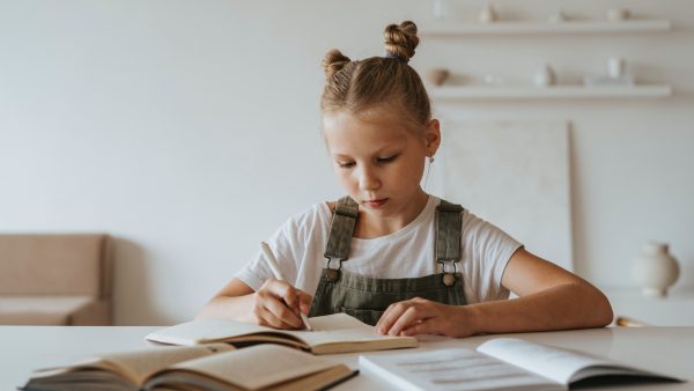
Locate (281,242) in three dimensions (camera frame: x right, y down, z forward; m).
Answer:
(-0.14, 0.10, 1.81)

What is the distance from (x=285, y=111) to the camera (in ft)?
13.3

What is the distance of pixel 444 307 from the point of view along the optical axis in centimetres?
133

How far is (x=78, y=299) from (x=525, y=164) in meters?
2.11

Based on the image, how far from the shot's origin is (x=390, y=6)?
4027 mm

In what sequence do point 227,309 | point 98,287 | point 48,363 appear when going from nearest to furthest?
point 48,363, point 227,309, point 98,287

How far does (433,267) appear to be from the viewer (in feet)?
5.80

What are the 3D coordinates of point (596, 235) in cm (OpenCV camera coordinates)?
(115, 18, 399)

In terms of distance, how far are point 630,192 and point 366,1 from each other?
151 cm

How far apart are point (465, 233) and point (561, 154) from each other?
90.9 inches

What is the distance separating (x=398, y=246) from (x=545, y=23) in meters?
2.42

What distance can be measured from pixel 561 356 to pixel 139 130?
11.0ft

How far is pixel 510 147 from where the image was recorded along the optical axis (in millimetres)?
3967

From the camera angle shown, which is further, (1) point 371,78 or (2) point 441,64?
(2) point 441,64

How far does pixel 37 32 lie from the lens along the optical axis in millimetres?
4117

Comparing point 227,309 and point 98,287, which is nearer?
point 227,309

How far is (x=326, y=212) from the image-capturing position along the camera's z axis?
6.00 feet

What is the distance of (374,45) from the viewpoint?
401 cm

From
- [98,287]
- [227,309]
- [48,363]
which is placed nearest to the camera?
[48,363]

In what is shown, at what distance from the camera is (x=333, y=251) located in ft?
5.81

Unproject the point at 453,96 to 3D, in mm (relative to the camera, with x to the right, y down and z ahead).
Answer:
(485, -448, 3926)

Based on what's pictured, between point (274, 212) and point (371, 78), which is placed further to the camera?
point (274, 212)

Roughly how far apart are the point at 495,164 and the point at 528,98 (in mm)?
341
